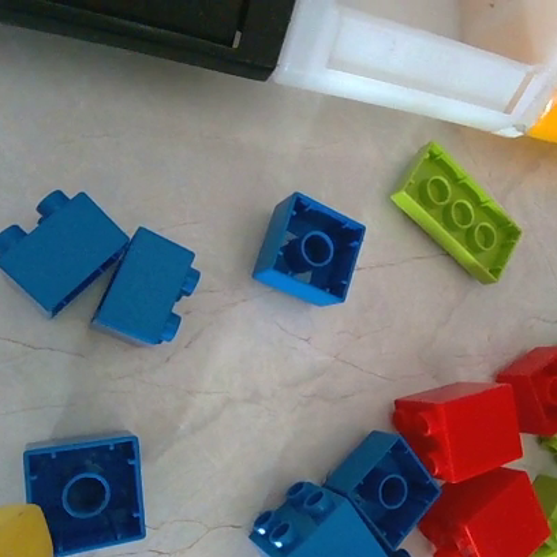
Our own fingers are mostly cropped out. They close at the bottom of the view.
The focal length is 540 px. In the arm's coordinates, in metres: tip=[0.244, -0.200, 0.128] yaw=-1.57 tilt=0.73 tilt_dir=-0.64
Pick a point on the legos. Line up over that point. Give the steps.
Legos: pixel (317, 250)
Going straight down, the gripper lands at: (167, 461)
Offset right in the image ≈ 0.049 m
Offset up in the image ≈ 0.076 m
Image right, in the arm's axes = (cos(yaw), sin(yaw)) = (cos(-1.57), sin(-1.57)) = (0.001, -1.000)
Image up, in the arm's axes = (-sin(yaw), cos(yaw)) = (1.000, 0.001)
Move = offset right × image right + offset up × image up = 0.049 × (0.001, -1.000) + 0.076 × (1.000, 0.001) = (0.076, -0.049) m
Goal = tip + move = (0.244, -0.200) + (0.076, -0.049) = (0.320, -0.249) m
Distance to move = √(0.076² + (-0.049)²) = 0.090 m
Already lined up (within 0.02 m)? 0.090 ≥ 0.02, so no
